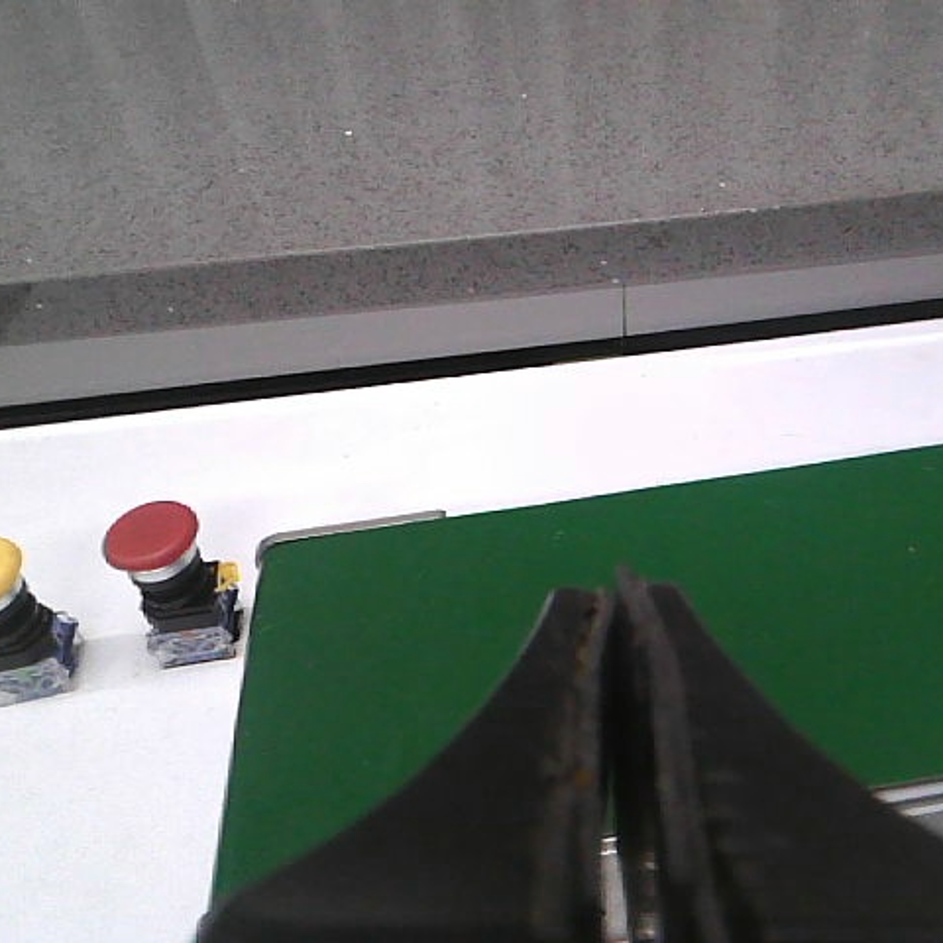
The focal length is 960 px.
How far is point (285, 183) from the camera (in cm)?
58.8
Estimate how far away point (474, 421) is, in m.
0.563
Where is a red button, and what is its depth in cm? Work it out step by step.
Position in the image: (150, 535)
Edges: (107, 536), (195, 536)
Span in the image = 195 - 107 = 88 px
True span ~ 3.7 cm
Depth = focal length * true span / span in the image = 960 * 3.7 / 88 = 40.4 cm
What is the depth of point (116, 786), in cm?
40.2
